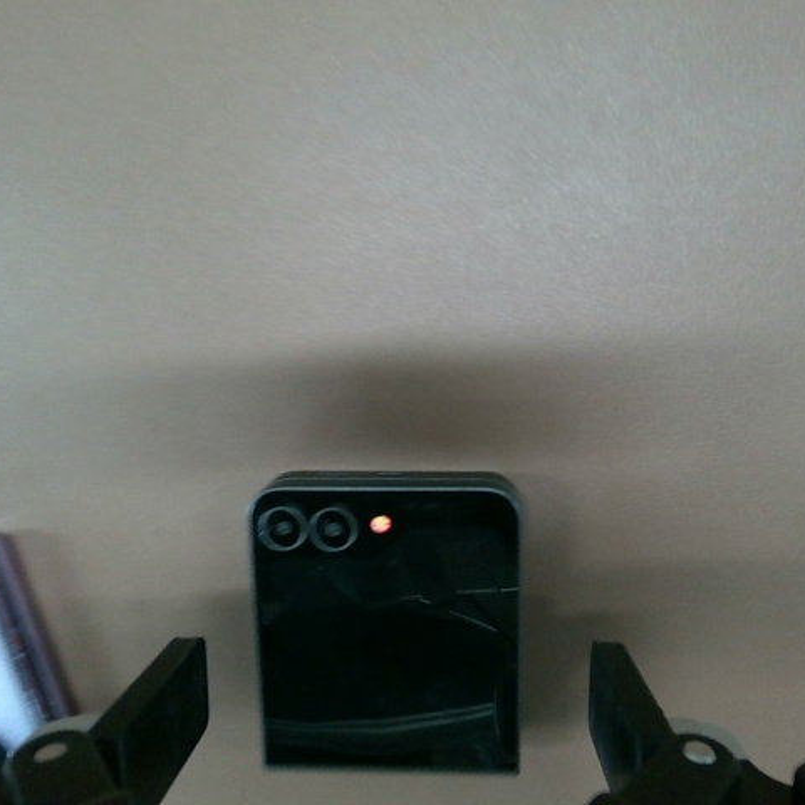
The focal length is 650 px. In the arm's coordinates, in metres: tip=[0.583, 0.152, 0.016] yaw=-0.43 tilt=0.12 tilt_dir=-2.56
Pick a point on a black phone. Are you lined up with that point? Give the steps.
Black phone: at (389, 571)
Spot straight below the gripper: (404, 637)
Offset right in the picture ≈ -0.003 m
Offset up in the picture ≈ 0.019 m
Picture right, in the arm's axes = (cos(yaw), sin(yaw)) = (cos(-0.43), sin(-0.43)) = (0.909, -0.417)
Picture up, in the arm's axes = (-sin(yaw), cos(yaw)) = (0.417, 0.909)
Move = offset right * picture right + offset up * picture up = -0.003 * (0.909, -0.417) + 0.019 * (0.417, 0.909) = (0.005, 0.019) m
Goal = tip + move = (0.583, 0.152) + (0.005, 0.019) = (0.588, 0.171) m
Distance to move = sqrt(0.005^2 + 0.019^2) = 0.01965 m
Lined up (within 0.02 m)? 0.01965 < 0.02, so yes
